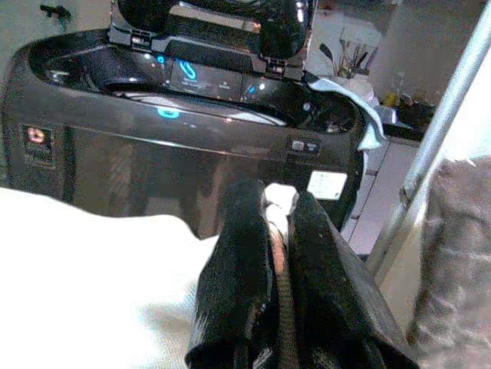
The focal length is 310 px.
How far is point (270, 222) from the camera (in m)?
0.080
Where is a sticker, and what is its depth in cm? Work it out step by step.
Position in the image: (326, 184)
Edges: (325, 199), (328, 171)
Span in the image = √((328 − 325)² + (199 − 171)²) = 28 px
Real span ≈ 4.5 cm
Depth = focal length × real span ÷ span in the image = 310 × 4.5 ÷ 28 = 49.8 cm
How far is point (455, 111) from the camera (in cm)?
40.7
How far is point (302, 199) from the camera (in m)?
0.086
